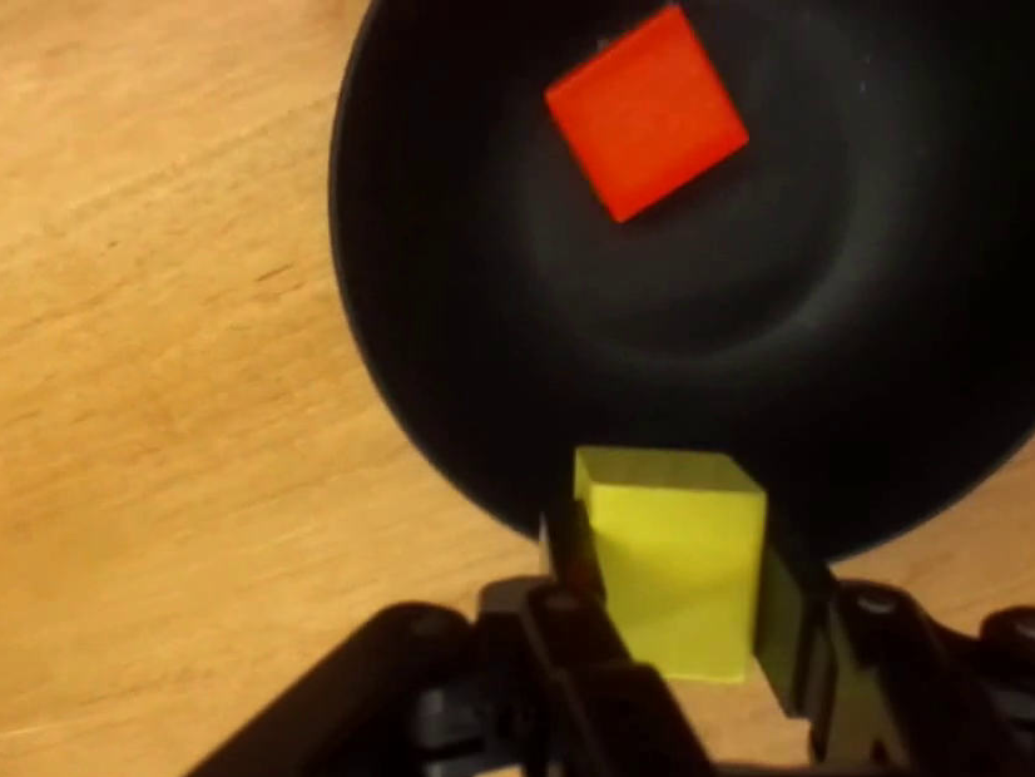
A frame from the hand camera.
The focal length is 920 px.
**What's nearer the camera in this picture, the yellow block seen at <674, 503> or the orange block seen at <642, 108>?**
In the depth comparison of the yellow block seen at <674, 503> and the orange block seen at <642, 108>, the closer one is the yellow block.

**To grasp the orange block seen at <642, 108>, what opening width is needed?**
The real-world width of the orange block seen at <642, 108> is close to 1.5 in.

